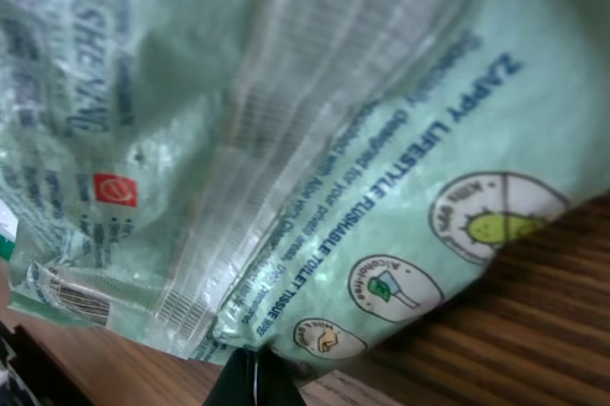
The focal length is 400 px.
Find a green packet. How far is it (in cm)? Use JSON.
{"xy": [509, 131], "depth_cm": 4.6}
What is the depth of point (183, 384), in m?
0.169
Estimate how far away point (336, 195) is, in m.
0.062
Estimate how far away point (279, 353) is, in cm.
8.5
